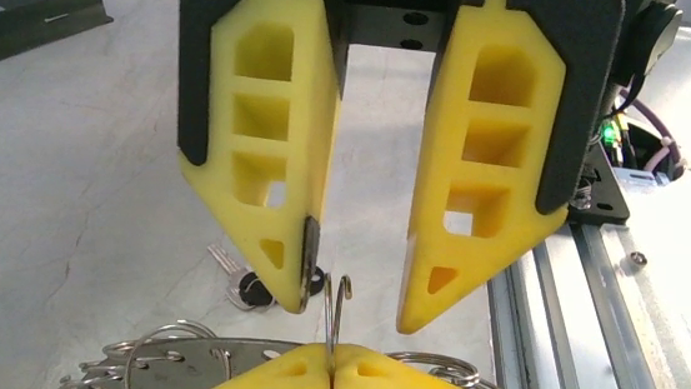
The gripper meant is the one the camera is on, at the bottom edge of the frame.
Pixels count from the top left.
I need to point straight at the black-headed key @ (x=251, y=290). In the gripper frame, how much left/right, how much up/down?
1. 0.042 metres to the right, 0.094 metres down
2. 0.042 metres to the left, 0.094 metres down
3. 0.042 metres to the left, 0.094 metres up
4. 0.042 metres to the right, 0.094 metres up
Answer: 2. 0.042 metres to the left, 0.094 metres down
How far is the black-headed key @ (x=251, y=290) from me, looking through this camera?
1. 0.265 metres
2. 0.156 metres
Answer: 1. 0.265 metres
